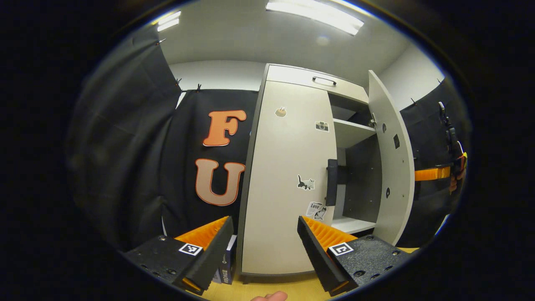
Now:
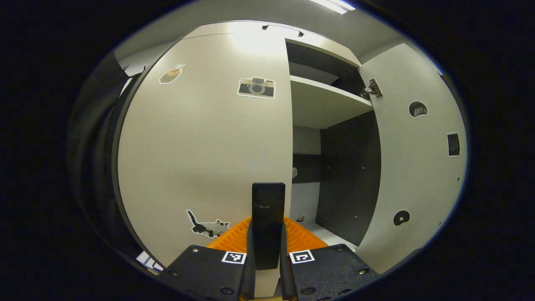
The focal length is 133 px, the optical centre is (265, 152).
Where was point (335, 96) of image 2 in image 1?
[353, 129]
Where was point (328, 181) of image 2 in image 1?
[351, 182]
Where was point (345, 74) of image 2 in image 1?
[360, 110]
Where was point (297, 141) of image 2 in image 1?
hidden
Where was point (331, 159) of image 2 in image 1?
[352, 167]
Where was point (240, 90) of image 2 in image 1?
[316, 127]
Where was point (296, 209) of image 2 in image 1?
hidden
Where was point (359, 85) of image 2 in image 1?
[368, 118]
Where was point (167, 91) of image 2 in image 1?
[284, 122]
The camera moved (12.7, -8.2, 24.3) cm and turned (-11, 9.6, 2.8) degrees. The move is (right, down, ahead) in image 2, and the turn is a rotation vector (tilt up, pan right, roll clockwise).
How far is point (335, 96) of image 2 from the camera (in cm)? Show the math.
Match in image 1: (353, 129)
Lens distortion: too large to triangulate
Depth by eye: about 21.8 cm
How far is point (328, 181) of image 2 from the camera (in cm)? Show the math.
Match in image 1: (351, 182)
Lens distortion: too large to triangulate
Depth by eye: about 44.9 cm
